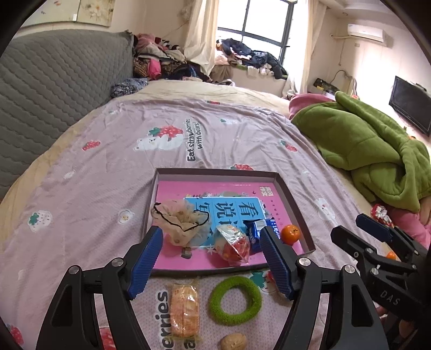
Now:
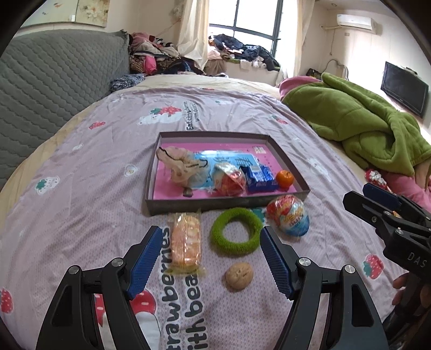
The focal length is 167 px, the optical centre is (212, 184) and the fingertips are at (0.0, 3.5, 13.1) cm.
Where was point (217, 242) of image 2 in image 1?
[215, 314]
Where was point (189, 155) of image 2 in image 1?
[188, 208]
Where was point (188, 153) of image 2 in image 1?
[187, 206]
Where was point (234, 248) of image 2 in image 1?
[231, 320]
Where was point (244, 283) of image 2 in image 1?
out of view
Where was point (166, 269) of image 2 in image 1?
[165, 333]
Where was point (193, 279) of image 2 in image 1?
[191, 343]
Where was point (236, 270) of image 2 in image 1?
[231, 343]
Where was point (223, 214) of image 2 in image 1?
[222, 284]
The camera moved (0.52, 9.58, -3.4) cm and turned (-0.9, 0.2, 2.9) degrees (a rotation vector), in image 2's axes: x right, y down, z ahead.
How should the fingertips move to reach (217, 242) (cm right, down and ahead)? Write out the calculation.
Match in image 1: (215, 314)
Lens distortion: too large to triangulate
Depth ≈ 20.9 cm
Right of the camera ≈ 0.6 cm
Down from the camera ≈ 7.5 cm
Offset = (right, down, depth) - fingertips = (0.6, 7.5, 20.9) - (0.0, 3.5, 13.1) = (0.6, 4.0, 7.8) cm
Between the fingers? no
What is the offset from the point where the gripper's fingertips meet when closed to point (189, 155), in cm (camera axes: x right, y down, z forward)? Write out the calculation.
Match in image 1: (188, 208)
Lens distortion: small
Without the rotation = (188, 208) rotated by (0.9, -0.2, -2.9) degrees = (189, 207)
Disparity in y = 207 - 155 = 52 px
Pixels from centre = 207 - 184 = 23 px
Depth = (focal length × move down - pixels from centre × move ahead) / disparity = (167 × 9.58 - 23 × (-3.4)) / 52 = (1599.86 - (-78.2)) / 52 = 1678.06 / 52 = 32.3 cm
Right of the camera ≈ -4.6 cm
Down from the camera ≈ -5.7 cm
Offset = (right, down, depth) - fingertips = (-4.6, -5.7, 32.3) - (0.0, 3.5, 13.1) = (-4.6, -9.2, 19.2) cm
Between the fingers? no
